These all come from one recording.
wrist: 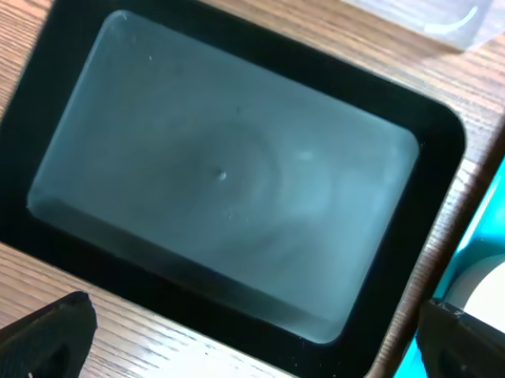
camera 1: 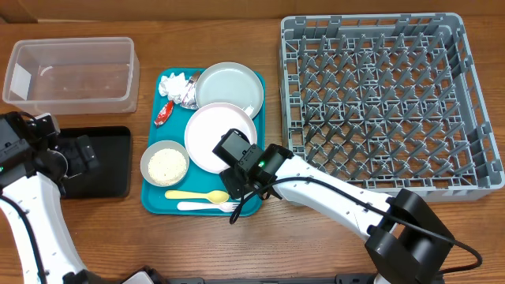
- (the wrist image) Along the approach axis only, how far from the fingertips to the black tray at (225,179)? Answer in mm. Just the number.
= 158
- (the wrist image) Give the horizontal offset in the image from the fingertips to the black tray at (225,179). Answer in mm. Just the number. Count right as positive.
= -22
